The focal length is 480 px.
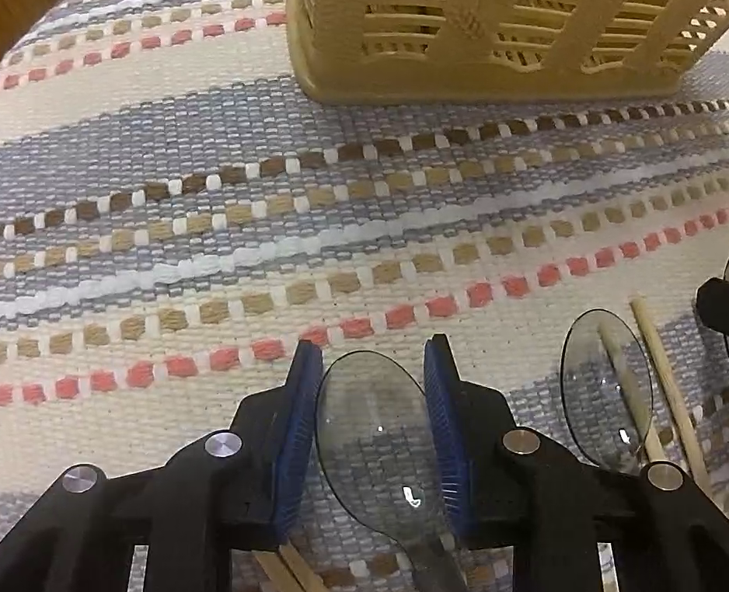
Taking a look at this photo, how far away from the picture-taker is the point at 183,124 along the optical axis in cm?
15.1

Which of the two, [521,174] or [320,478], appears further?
[521,174]

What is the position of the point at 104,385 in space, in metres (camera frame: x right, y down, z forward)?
(-0.077, 0.029, 0.126)

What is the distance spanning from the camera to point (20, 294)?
0.424 feet

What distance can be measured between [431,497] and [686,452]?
97mm

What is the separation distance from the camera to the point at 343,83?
0.152 m

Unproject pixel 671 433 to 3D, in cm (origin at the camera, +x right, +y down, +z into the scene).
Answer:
(10.9, 5.3, 14.2)

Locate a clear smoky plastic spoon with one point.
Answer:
(375, 444)

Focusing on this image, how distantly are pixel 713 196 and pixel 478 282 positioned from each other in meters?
0.131

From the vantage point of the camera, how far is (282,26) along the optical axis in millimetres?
166

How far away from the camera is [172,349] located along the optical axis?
13.2cm

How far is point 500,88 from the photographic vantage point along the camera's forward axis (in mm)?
161

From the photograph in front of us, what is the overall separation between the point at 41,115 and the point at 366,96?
128 millimetres

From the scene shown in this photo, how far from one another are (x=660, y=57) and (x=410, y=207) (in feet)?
0.425

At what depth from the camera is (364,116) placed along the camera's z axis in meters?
0.160

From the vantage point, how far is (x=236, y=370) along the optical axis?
0.438ft

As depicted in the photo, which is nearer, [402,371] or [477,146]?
[402,371]
